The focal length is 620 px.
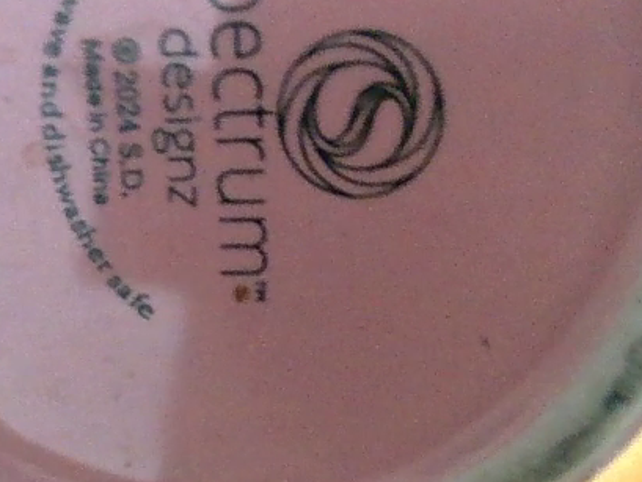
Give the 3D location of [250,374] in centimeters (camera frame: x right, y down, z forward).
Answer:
(-0.6, 1.2, 5.3)

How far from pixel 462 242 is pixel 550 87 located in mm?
14

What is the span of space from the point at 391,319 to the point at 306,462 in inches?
0.56

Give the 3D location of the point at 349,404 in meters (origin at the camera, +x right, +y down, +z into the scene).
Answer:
(0.002, 0.014, 0.053)

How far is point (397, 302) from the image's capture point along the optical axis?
5.2 cm

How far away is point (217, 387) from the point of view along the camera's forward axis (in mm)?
53

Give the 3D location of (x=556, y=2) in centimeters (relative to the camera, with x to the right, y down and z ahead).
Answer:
(1.8, -1.9, 5.0)

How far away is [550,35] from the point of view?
0.166 ft

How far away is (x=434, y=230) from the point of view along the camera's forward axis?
0.052 metres

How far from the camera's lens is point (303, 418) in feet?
0.173

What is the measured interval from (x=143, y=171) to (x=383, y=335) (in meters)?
0.024

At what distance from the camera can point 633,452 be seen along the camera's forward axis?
6.56 inches

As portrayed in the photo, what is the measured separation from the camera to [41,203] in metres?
0.051

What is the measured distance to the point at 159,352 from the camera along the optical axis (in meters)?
0.052

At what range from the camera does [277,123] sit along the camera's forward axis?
0.051 meters
